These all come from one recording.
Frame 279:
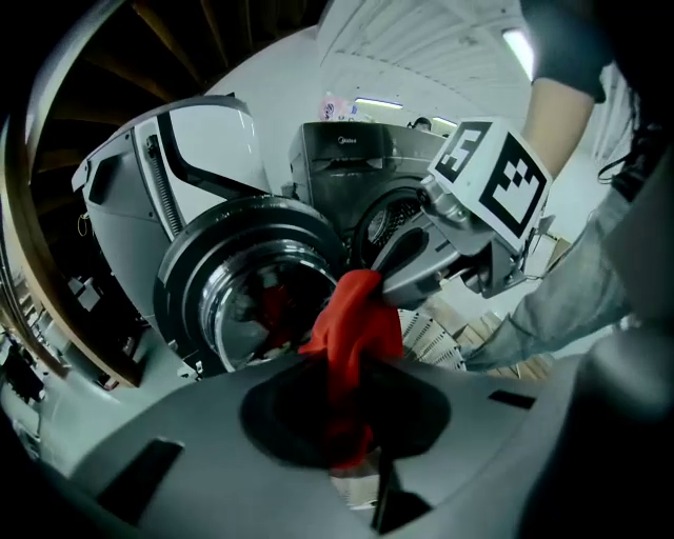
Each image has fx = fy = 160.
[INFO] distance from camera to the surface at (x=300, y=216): 299 millimetres.
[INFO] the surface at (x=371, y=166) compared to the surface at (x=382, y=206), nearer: The surface at (x=371, y=166).
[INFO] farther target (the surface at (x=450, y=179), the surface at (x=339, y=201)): The surface at (x=339, y=201).
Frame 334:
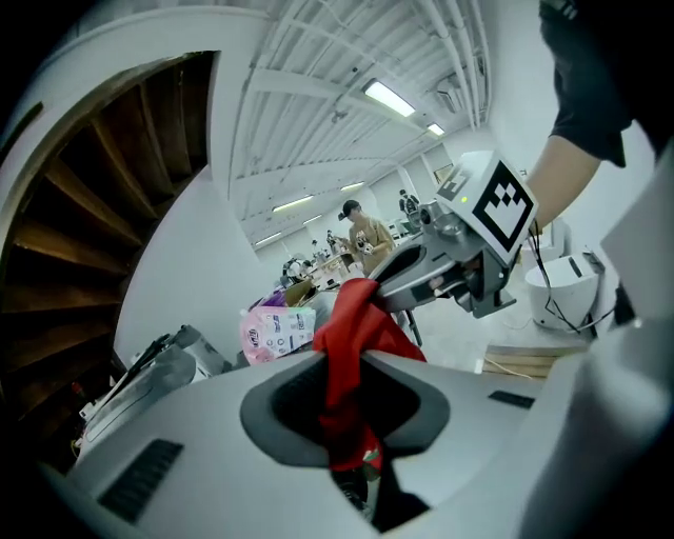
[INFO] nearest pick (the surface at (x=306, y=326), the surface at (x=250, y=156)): The surface at (x=306, y=326).
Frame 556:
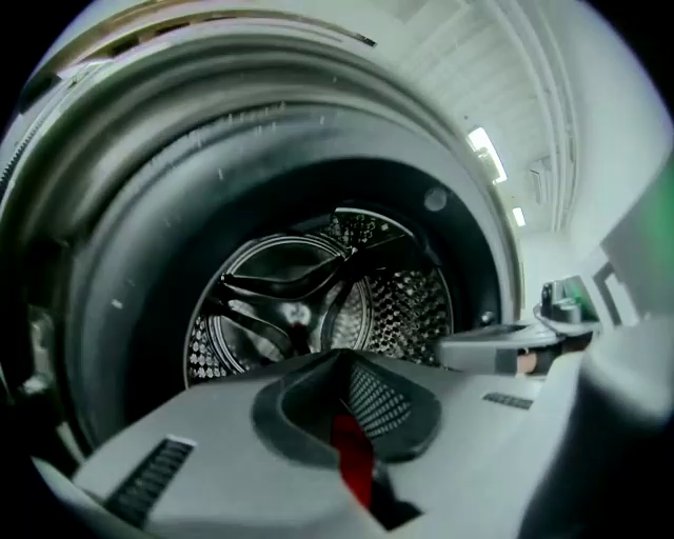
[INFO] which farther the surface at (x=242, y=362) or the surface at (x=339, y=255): The surface at (x=339, y=255).
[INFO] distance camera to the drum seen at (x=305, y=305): 492 millimetres.
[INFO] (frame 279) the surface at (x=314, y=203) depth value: 396 millimetres.
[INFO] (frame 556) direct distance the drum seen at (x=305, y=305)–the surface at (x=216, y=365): 313 millimetres.
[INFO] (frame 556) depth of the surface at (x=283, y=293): 458 millimetres.
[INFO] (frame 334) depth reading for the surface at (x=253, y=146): 1532 millimetres.
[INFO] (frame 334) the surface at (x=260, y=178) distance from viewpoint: 2283 millimetres.
